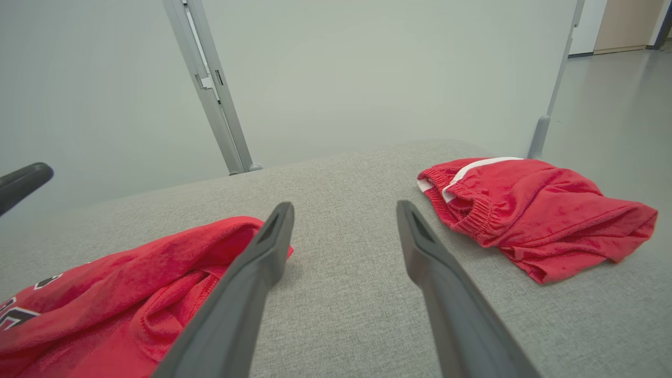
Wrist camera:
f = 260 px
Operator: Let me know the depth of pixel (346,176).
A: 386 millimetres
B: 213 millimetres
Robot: A
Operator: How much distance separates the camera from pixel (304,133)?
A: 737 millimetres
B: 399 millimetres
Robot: A
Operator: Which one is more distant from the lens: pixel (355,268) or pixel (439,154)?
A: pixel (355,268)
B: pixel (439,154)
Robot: B
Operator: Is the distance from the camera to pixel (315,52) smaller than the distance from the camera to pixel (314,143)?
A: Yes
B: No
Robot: A
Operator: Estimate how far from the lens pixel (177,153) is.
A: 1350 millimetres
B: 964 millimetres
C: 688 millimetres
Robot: C
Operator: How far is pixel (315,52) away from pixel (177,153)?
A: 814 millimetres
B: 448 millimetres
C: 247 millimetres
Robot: B
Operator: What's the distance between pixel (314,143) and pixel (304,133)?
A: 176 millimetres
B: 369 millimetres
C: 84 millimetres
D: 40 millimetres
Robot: D
